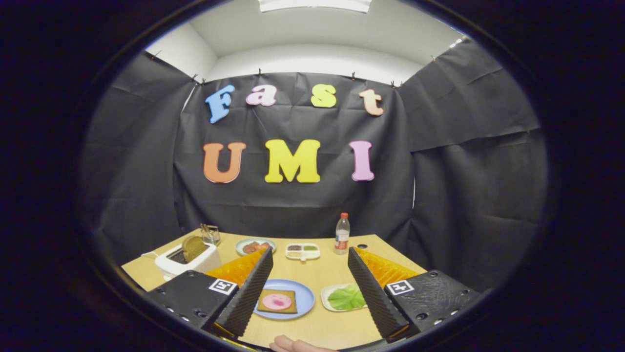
Which is farther away in this picture, point (322, 233) or point (321, 281)?
Options: point (321, 281) | point (322, 233)
Answer:
point (322, 233)
Depth to point (263, 216), please.
Options: 93.9 centimetres | 194.4 centimetres
Answer:
93.9 centimetres
Could you estimate how far point (341, 134) is from the camera?
Options: 182.7 centimetres | 60.1 centimetres | 104.7 centimetres
Answer:
104.7 centimetres
What is the true 3D distance from point (263, 216) to point (341, 134)?
Options: 81.9 centimetres | 38.4 centimetres
Answer:
81.9 centimetres
Length of the straight line joining point (324, 198) and point (322, 233)?
Options: 50.5 centimetres | 27.6 centimetres | 92.5 centimetres
Answer:
27.6 centimetres
Please report the distance between the lens and point (324, 198).
Options: 46.1 centimetres | 101.0 centimetres | 9.6 centimetres | 21.0 centimetres
Answer:
101.0 centimetres
